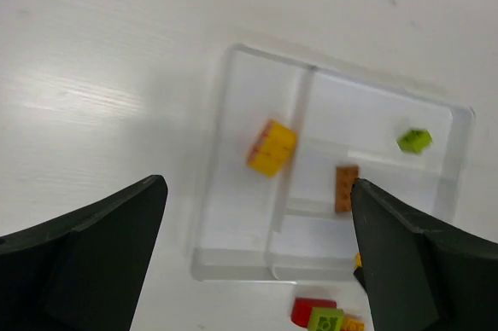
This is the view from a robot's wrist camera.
the small red plastic brick near (303, 305) left/right of gripper:
Right
the yellow lego near (274, 145) offset from fingertips along pointing direction:
163 millimeters
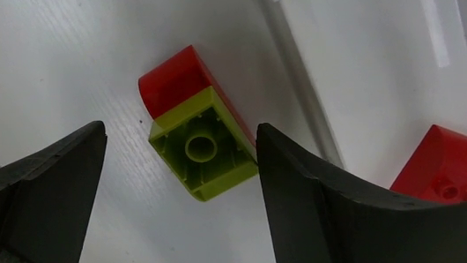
the small red plastic brick near (434, 174) left/right of gripper:
Right
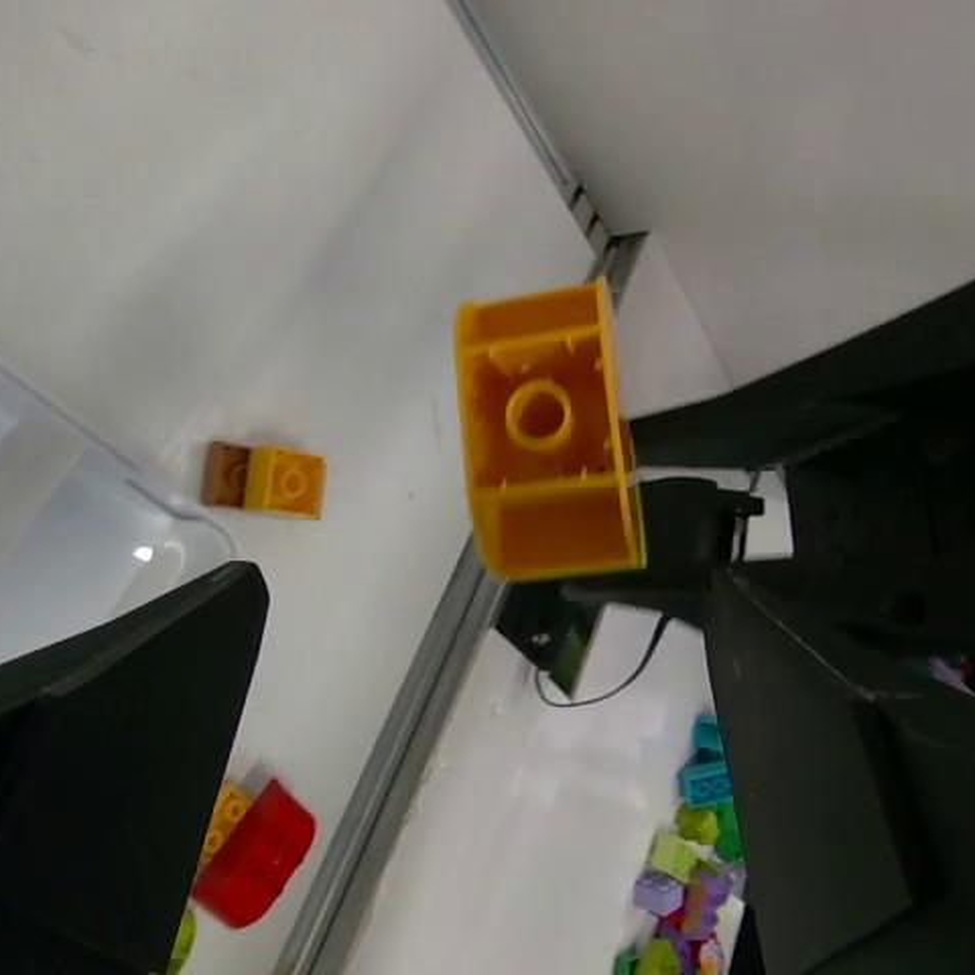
the yellow lego near (549, 447) left/right of gripper:
Right
